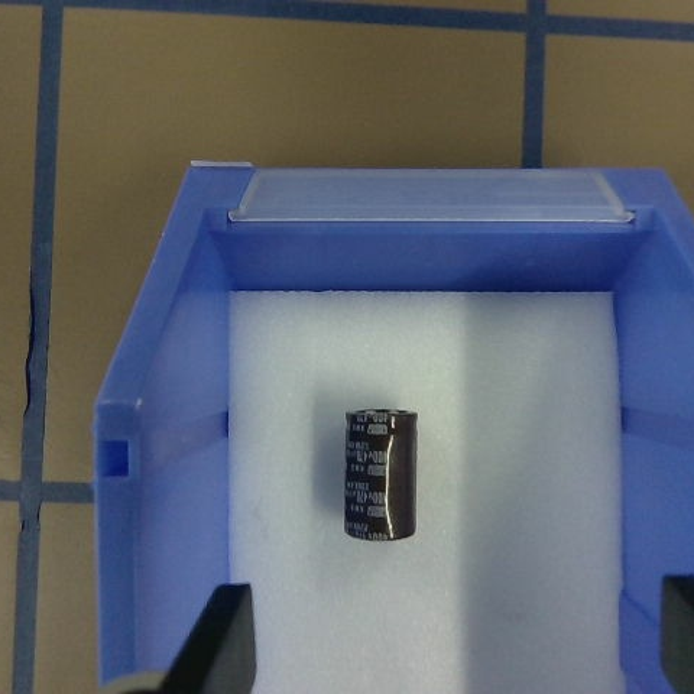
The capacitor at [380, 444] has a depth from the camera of 27.4 centimeters.
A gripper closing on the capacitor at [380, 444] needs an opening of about 2.9 centimeters.
